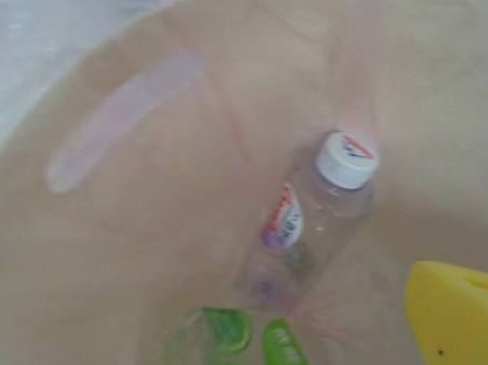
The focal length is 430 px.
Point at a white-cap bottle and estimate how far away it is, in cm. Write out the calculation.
Location: (320, 211)
Endpoints: (277, 205), (348, 239)
Span in pixels = sqrt((348 - 277)^2 + (239 - 205)^2) = 79 px
Real span: about 5.0 cm
Distance = focal length * real span / span in pixels = 430 * 5.0 / 79 = 27.2 cm
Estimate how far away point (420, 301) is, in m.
0.088
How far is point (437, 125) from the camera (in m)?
0.201
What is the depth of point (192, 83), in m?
0.201
